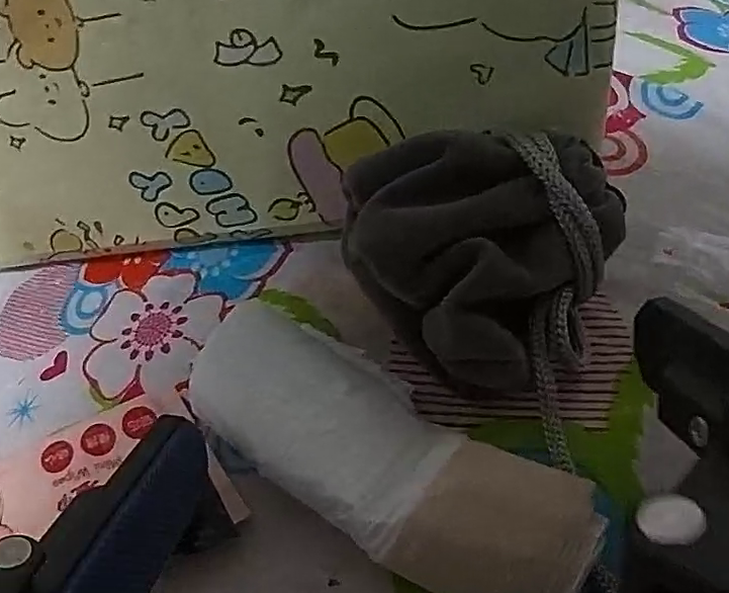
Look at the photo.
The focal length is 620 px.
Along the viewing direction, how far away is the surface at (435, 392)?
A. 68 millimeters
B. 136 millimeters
B
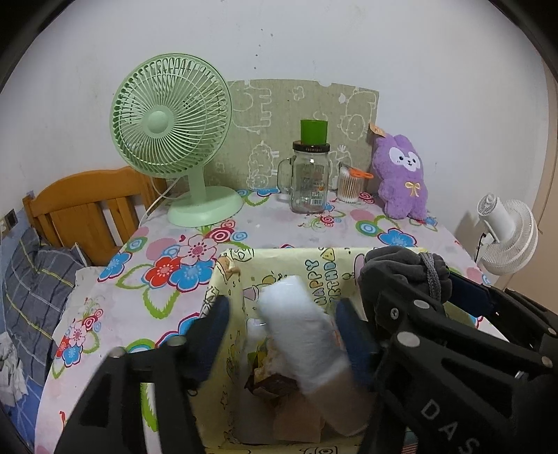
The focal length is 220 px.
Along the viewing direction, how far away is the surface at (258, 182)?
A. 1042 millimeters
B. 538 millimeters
B
